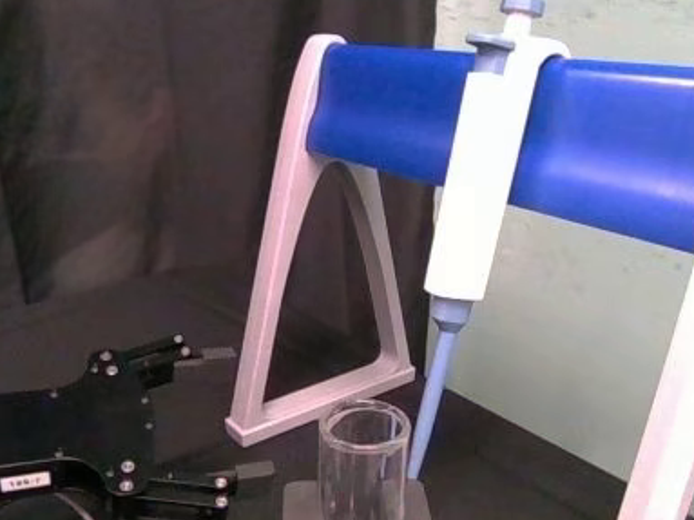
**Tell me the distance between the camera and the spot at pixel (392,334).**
approximately 58.8 centimetres

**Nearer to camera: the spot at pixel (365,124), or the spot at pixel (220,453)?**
the spot at pixel (365,124)

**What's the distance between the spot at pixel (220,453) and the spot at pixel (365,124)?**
approximately 25.3 centimetres

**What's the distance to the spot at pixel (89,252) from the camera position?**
approximately 77.0 centimetres

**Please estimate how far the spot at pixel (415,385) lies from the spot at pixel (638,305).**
approximately 31.1 centimetres

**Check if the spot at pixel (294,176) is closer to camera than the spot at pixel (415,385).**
yes

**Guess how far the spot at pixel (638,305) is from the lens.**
approximately 78.4 centimetres

